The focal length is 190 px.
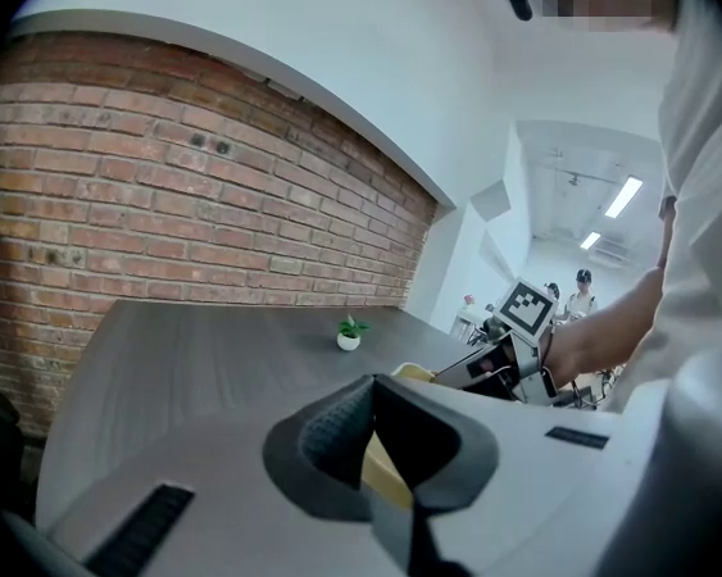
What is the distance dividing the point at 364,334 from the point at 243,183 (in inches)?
23.88

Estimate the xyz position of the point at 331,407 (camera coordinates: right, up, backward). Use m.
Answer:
(-0.012, -0.047, -0.070)

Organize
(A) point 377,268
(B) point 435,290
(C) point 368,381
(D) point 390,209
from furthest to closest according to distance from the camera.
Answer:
(B) point 435,290
(A) point 377,268
(D) point 390,209
(C) point 368,381

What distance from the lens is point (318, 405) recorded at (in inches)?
2.76

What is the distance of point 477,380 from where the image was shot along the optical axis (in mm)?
203

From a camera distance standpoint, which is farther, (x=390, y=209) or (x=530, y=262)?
(x=530, y=262)

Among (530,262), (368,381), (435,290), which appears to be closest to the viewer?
(368,381)

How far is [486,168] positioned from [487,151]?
11.0cm

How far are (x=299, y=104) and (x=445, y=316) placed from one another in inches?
51.34

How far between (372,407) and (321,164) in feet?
2.280

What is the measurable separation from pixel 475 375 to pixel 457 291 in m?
1.104

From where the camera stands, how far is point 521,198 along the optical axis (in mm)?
2050

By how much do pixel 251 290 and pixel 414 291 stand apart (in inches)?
34.94

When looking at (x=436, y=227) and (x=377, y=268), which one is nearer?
(x=377, y=268)

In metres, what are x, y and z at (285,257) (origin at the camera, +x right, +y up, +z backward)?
(-0.254, 0.104, -0.621)

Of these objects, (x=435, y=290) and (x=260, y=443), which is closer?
(x=260, y=443)

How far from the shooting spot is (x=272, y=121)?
427 mm

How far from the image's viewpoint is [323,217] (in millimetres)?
659

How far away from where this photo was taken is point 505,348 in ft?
0.634

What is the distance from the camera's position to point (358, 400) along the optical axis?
3.41 inches

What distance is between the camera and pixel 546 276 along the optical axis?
3825 millimetres

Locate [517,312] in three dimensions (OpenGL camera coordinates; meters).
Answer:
(0.183, -0.030, -0.189)

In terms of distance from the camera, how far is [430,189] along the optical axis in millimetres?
856
